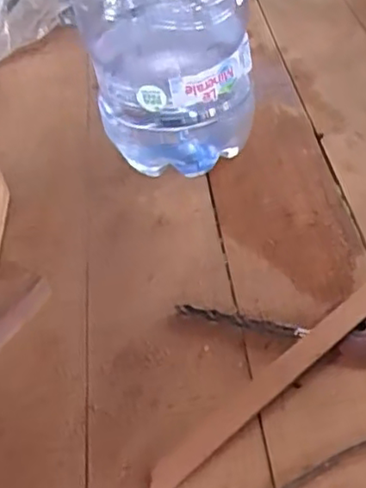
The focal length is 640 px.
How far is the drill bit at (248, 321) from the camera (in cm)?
79.6
